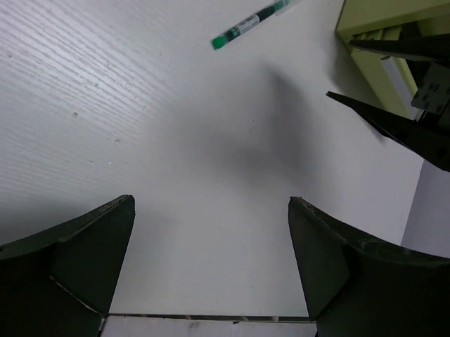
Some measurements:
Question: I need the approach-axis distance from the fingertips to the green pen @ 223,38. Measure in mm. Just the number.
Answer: 171

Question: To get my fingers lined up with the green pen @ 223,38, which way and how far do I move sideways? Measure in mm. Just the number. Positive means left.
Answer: -8

